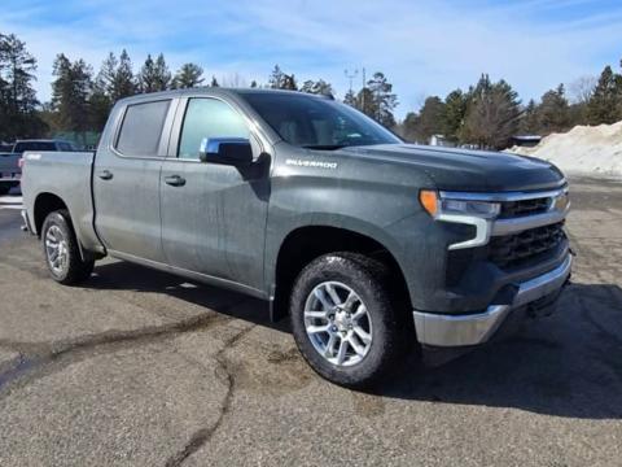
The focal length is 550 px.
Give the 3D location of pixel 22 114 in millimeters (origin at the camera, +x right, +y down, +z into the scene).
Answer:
(-32613, -13412, 62144)

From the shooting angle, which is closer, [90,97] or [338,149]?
[338,149]

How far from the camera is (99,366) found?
377 cm

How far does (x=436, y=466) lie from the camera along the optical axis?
2674 mm

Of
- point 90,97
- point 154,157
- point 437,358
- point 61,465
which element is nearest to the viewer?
point 61,465

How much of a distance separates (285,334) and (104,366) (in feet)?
4.54

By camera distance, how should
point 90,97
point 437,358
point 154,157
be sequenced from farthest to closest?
point 90,97, point 154,157, point 437,358

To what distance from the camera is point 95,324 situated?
15.1 feet

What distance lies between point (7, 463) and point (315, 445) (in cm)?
150

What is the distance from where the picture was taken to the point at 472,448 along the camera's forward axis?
2834 mm

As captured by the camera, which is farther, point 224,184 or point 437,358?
point 224,184

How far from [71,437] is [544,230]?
9.84 ft

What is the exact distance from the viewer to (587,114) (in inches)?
2822

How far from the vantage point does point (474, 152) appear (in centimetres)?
374

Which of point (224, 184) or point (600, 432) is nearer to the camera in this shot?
point (600, 432)

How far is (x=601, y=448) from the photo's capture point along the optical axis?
112 inches

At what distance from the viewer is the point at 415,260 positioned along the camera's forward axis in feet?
9.93

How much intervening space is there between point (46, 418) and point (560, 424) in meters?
2.85

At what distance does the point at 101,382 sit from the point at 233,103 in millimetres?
2128

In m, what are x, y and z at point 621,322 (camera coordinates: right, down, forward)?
(2.63, 0.75, 4.75)

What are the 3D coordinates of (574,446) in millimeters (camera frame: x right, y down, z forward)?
(1342, 1085, 2852)

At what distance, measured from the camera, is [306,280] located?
3.54 metres

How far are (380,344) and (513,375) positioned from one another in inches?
43.0
